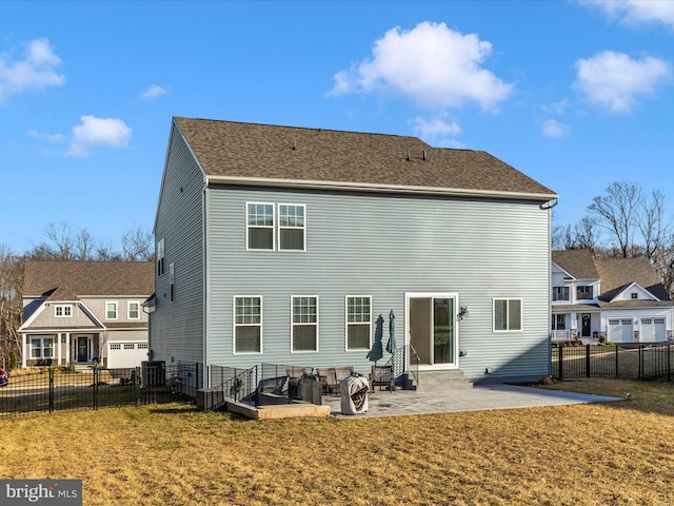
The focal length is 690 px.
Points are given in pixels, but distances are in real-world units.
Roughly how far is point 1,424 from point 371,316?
10.2m

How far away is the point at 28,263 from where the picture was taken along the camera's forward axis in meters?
50.1

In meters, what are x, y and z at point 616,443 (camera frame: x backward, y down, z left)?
(-12.16, 3.36, -4.94)

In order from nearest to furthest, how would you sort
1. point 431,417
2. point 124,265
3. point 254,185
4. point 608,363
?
point 431,417 < point 254,185 < point 608,363 < point 124,265

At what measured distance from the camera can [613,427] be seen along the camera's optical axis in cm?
1372

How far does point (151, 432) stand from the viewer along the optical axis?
1394 centimetres

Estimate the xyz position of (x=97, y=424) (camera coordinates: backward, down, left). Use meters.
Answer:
(-15.30, 3.80, 5.32)

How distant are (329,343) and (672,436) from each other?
975cm

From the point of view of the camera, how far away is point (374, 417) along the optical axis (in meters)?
15.1

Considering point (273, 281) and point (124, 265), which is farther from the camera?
point (124, 265)

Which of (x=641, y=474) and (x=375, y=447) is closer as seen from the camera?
(x=641, y=474)

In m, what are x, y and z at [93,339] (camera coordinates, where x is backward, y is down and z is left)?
(-45.59, 5.75, 16.14)

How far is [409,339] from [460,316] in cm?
194

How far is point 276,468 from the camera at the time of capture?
408 inches

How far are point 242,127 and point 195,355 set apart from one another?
8157 mm

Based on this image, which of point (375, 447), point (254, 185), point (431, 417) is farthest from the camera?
point (254, 185)

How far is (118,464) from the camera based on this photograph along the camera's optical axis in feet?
35.5

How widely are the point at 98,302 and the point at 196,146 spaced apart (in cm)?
3032

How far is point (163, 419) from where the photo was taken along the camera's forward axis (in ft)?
52.0

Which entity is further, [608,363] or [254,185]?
[608,363]

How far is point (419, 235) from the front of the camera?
21.5 metres

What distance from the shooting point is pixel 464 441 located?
12320 millimetres

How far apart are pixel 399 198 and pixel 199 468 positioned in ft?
41.3
